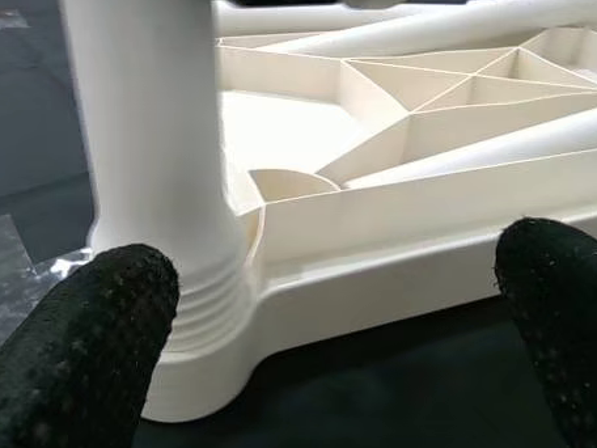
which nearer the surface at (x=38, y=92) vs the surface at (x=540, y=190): The surface at (x=540, y=190).
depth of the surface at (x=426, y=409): 17.9 centimeters.
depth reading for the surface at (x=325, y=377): 18.8 centimeters.
